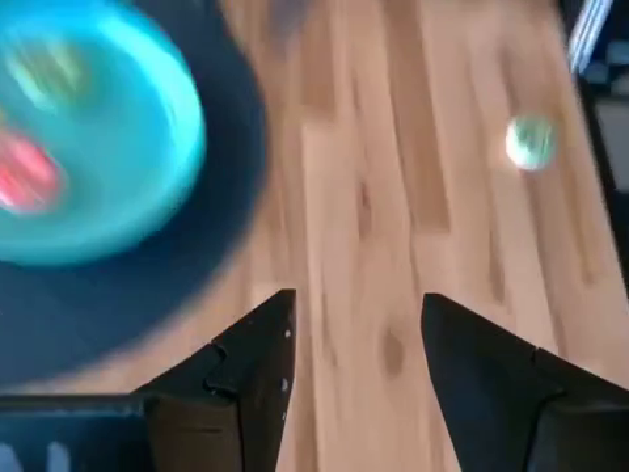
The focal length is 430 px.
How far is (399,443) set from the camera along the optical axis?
313 millimetres

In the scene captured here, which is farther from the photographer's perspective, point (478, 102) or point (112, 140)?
point (478, 102)

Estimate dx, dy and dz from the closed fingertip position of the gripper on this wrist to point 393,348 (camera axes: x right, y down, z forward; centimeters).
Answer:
(4.9, 6.9, 22.5)

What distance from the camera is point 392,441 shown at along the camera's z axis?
0.312 m

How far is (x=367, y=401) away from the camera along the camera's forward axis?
317 mm

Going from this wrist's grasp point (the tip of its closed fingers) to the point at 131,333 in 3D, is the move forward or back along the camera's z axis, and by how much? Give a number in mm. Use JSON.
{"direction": "forward", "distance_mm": 188}

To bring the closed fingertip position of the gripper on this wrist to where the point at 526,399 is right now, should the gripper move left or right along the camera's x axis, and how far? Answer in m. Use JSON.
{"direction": "right", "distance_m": 0.017}

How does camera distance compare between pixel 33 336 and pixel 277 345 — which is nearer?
pixel 277 345

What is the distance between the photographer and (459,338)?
3.27 inches

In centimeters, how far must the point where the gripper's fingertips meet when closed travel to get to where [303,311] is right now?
22.3

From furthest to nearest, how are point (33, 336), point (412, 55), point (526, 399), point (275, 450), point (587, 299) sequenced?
point (412, 55)
point (587, 299)
point (33, 336)
point (275, 450)
point (526, 399)

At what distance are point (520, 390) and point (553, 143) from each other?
1.466 feet

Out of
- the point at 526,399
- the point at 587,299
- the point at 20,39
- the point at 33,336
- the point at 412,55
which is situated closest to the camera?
the point at 526,399

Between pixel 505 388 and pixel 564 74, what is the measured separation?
0.520m

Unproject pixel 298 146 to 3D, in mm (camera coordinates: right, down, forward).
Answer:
(-14, -78, 370)

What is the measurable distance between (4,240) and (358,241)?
25.1 centimetres

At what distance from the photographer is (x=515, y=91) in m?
0.446

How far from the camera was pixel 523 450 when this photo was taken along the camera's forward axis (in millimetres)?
62

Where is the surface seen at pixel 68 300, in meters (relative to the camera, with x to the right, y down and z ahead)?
(-0.167, 0.044, 0.294)

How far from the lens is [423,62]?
43.0 cm

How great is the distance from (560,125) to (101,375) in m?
0.484

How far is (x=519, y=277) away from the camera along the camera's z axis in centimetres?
37.8

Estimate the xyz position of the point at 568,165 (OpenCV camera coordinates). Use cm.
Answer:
(26.4, -7.3, 42.9)

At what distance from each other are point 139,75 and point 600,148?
46.4 cm

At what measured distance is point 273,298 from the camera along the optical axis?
0.100 metres

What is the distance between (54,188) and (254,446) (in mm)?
297

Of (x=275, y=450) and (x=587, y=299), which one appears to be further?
(x=587, y=299)
